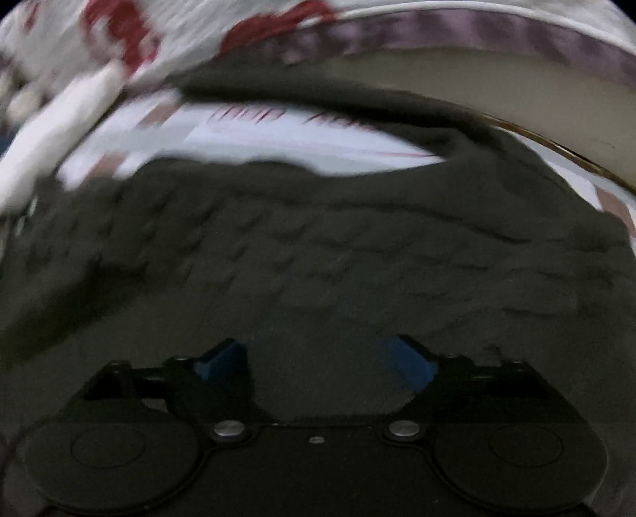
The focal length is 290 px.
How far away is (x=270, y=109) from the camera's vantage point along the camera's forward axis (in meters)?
0.299

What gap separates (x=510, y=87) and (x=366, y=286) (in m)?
0.285

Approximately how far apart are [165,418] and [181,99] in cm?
45.2

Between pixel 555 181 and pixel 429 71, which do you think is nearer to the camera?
pixel 555 181

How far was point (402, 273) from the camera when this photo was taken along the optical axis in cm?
17.2

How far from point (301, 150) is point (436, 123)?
12.7cm

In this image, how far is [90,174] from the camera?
0.952 feet

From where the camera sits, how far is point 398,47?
24.4cm

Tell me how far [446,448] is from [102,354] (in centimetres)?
20.6

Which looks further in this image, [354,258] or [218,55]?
[218,55]

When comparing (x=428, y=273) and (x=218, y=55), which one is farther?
(x=218, y=55)

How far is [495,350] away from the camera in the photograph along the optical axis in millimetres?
142

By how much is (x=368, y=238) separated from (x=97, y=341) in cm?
20.0

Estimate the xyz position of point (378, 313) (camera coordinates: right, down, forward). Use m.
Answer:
(0.034, 0.019, 0.162)

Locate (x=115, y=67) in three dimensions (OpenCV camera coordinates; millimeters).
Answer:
(-369, -390, 351)

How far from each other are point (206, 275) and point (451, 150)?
0.212 meters

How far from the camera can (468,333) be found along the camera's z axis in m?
0.149

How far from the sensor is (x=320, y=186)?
0.211 m

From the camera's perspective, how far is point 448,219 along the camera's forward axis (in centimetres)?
18.3

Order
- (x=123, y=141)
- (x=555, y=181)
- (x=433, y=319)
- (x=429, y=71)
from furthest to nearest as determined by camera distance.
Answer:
1. (x=123, y=141)
2. (x=429, y=71)
3. (x=555, y=181)
4. (x=433, y=319)

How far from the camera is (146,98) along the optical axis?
39.0 centimetres

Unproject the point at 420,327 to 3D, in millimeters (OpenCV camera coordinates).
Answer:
(57, 26, 155)

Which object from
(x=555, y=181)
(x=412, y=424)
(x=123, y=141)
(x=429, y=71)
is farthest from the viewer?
(x=123, y=141)
